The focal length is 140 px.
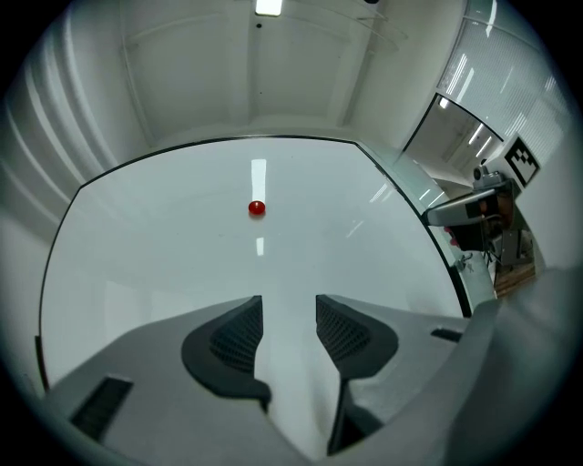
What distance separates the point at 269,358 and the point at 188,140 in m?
2.143

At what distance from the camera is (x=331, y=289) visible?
18.7 centimetres

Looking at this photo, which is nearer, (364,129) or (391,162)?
(391,162)

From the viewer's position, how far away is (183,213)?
0.710 ft

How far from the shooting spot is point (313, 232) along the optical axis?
0.767ft

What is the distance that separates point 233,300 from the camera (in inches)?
6.39

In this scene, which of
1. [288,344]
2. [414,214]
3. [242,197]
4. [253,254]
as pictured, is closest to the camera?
[288,344]

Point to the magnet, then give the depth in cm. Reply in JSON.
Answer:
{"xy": [257, 208], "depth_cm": 23.2}

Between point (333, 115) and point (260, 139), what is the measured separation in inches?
95.23

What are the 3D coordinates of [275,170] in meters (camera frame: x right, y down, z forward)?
(-0.033, -0.140, 0.308)

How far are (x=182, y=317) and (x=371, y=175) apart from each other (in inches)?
21.25

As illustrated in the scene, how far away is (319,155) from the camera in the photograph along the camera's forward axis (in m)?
0.378

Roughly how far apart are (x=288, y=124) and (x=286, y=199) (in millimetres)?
2169

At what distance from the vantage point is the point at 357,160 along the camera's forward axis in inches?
16.11

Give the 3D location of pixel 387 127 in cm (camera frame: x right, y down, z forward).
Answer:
(142.4, -149.7, 148.2)

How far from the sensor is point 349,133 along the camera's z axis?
210.7 centimetres

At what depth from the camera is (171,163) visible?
0.945 ft
